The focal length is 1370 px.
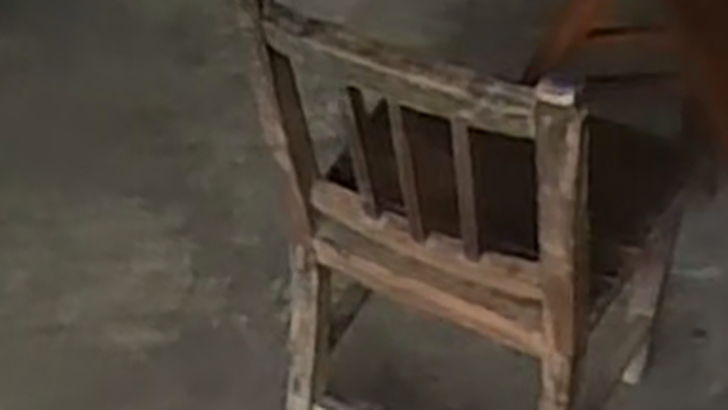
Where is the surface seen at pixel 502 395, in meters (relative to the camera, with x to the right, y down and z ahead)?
(0.177, 0.246, 1.788)

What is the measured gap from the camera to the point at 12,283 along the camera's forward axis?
186.0 centimetres

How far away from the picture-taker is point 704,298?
1.91m

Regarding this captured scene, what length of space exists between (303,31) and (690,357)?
2.942 ft

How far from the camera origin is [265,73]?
1.19 meters

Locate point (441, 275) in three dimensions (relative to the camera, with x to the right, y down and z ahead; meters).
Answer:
(0.075, 0.069, 1.348)

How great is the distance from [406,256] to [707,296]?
70.1 cm

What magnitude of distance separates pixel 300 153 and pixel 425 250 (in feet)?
0.51

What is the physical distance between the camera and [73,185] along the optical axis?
2043mm

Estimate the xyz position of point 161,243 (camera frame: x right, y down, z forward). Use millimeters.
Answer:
(-289, 54, 1939)

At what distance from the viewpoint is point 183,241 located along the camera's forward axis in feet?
6.40

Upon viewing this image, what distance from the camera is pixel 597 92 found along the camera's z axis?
1998 mm

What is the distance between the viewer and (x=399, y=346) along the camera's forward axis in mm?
1772

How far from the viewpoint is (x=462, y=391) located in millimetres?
1785

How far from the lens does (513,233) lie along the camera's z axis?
4.780 ft

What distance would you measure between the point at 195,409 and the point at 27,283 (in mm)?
330
